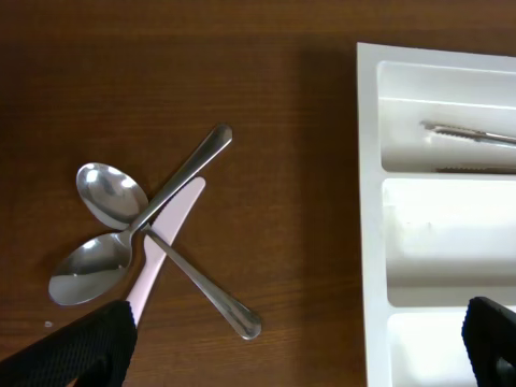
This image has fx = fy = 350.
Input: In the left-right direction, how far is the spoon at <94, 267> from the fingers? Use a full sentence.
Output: Relative to the jaws, the side-to-side position of the spoon at <94, 267> is 0.161m to the left.
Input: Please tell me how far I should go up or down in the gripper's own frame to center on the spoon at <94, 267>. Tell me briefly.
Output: Go 0.096m down.
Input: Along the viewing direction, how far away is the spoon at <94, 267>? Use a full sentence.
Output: Relative to the camera, the spoon at <94, 267> sits at a depth of 0.268m.
